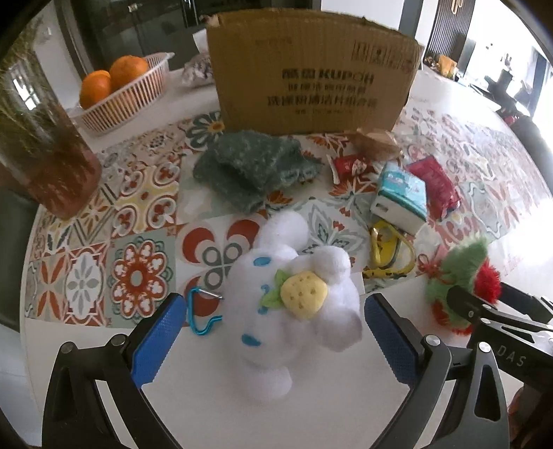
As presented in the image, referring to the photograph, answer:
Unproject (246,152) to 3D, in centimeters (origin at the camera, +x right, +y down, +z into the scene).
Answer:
(-2.9, -7.0, 20.0)

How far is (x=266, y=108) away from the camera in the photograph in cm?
21.6

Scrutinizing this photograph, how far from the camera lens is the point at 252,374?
11.8cm

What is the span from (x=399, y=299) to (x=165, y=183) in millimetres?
279

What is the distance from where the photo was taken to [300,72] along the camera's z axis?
0.178 m

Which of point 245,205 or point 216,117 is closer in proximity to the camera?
point 245,205

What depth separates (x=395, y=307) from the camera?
16.2cm

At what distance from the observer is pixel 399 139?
10.53 inches

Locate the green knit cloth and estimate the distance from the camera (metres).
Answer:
[253, 167], 0.190 metres

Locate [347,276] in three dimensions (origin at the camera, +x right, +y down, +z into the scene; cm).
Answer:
(4.2, 3.1, 12.1)

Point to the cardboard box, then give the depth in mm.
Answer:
(313,83), 191 mm

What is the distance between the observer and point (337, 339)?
0.098 m

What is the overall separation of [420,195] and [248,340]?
19.3cm

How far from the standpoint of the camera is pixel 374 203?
0.177 metres

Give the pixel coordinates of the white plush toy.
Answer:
(295, 304)

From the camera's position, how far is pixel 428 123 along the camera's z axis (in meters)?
0.301

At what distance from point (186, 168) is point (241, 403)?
9.99 inches

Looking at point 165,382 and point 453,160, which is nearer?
point 165,382

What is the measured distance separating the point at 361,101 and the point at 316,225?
16.3 centimetres

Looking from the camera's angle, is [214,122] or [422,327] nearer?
[422,327]

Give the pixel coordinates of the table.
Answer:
(84, 335)
